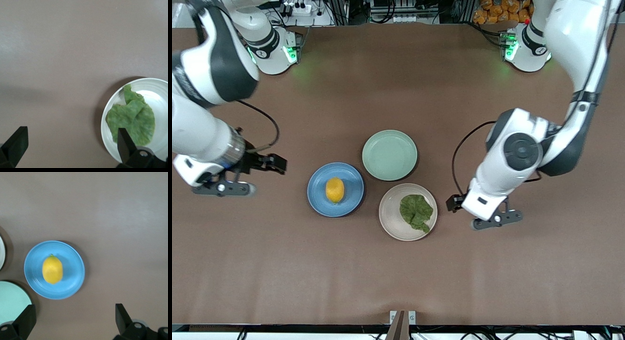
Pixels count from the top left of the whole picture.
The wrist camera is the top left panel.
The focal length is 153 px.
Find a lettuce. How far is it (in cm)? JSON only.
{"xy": [132, 119], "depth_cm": 32.3}
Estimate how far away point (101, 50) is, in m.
0.325
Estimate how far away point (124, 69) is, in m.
0.333
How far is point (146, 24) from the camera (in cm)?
32.8
